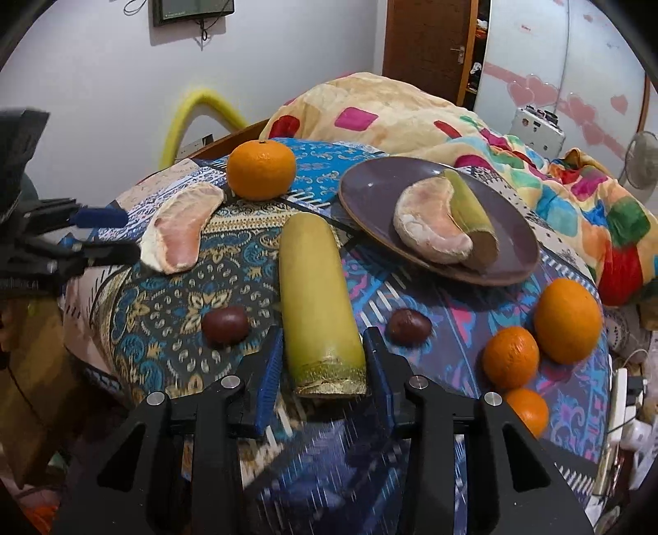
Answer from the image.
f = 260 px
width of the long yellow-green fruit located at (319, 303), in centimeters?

3.3cm

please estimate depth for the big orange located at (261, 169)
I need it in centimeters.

19.5cm

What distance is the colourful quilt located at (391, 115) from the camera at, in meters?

0.502m

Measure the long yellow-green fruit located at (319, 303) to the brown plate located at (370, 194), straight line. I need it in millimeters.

144mm

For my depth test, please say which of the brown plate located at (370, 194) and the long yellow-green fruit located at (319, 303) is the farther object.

the brown plate

